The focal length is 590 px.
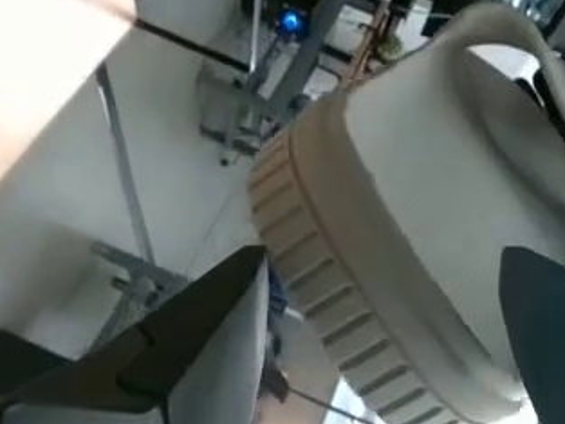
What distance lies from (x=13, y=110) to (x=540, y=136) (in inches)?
17.31

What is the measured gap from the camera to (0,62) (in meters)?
0.464

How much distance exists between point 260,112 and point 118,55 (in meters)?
1.327

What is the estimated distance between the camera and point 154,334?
0.072 meters

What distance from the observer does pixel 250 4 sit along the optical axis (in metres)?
3.840

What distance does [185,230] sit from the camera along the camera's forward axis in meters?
4.638

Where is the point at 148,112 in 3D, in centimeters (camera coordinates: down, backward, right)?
(-53.6, -319.8, -70.2)

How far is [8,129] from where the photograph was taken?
20.09 inches

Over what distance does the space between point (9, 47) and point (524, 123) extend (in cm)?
40.6

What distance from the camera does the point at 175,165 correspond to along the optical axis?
3894 mm

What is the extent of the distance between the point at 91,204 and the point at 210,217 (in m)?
2.085

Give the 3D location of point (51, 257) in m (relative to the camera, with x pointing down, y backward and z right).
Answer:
(0.210, -2.971, -1.099)

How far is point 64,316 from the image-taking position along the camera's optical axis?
133.91 inches

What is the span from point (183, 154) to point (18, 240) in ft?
4.809

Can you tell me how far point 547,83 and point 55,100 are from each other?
0.463 metres

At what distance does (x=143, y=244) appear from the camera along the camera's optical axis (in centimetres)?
395.4

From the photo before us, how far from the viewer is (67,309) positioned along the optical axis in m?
3.389

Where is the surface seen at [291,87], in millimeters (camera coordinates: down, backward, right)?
(-825, -3848, 68)
